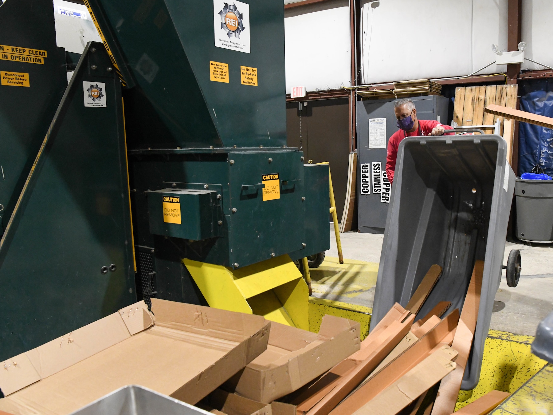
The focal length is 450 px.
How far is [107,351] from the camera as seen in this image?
1.69 m

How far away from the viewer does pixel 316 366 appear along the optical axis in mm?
1588

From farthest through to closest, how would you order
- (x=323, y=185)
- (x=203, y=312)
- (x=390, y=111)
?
1. (x=390, y=111)
2. (x=323, y=185)
3. (x=203, y=312)

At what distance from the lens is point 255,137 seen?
7.27ft

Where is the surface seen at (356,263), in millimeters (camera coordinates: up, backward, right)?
(-546, -4376, 787)

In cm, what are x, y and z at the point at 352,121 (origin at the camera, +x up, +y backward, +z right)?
(125, -655, 111)

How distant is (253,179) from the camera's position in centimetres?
209

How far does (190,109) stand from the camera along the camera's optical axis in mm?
2026

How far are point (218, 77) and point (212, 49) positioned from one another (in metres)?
0.12

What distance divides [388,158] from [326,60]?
354cm

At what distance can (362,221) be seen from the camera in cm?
648

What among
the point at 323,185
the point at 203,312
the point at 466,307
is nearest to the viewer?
the point at 203,312

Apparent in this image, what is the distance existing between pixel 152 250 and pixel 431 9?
5363 mm

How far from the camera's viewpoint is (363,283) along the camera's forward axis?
3.71 m

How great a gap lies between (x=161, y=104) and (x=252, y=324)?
114 cm

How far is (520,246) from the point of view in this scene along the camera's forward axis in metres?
5.21

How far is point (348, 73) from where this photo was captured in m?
6.73

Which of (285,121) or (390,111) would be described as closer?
(285,121)

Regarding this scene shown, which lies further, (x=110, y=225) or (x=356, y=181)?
(x=356, y=181)

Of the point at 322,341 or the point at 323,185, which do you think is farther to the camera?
the point at 323,185

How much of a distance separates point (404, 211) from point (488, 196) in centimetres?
55

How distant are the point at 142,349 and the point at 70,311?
0.60 meters

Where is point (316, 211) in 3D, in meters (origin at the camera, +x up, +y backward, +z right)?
(-0.03, -2.68, 0.24)
